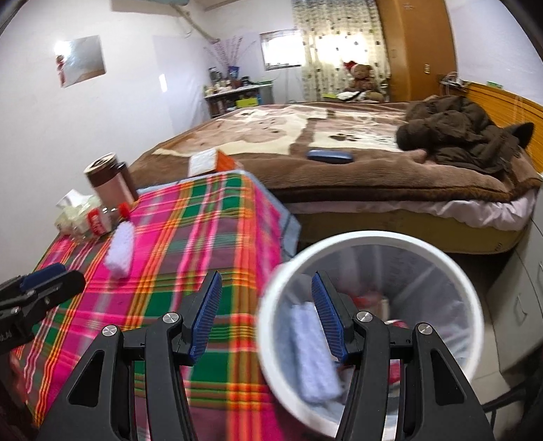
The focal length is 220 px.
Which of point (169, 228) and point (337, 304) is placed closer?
point (337, 304)

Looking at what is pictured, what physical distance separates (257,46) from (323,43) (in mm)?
797

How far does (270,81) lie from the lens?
7.389 ft

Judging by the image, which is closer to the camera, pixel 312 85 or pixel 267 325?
pixel 267 325

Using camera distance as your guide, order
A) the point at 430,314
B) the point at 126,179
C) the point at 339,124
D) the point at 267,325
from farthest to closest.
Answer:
the point at 339,124 > the point at 126,179 > the point at 430,314 > the point at 267,325

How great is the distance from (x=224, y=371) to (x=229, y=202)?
27.4 centimetres

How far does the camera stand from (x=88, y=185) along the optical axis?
104.5 centimetres

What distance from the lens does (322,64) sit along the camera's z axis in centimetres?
193.9

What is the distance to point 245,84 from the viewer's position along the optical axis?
7.172ft

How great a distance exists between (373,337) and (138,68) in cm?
208.2

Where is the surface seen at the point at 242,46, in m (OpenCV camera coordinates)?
(-0.328, -2.160, 2.018)

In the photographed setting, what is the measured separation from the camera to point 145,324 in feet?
0.629

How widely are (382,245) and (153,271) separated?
0.305 metres

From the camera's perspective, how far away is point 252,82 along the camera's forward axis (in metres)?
2.229

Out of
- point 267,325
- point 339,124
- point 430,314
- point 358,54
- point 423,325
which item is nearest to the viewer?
point 423,325

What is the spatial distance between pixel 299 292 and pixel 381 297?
13.2 cm

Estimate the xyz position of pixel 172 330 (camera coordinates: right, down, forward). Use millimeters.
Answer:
(-37, 41, 67)

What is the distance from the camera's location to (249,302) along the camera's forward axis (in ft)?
0.691

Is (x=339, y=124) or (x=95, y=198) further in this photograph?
(x=339, y=124)

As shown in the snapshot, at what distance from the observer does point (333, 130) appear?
90.7 cm

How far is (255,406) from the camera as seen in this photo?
123 mm

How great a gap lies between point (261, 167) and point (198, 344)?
561 millimetres

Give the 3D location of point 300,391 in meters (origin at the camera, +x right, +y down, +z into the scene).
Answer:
(0.026, 0.145, 0.141)
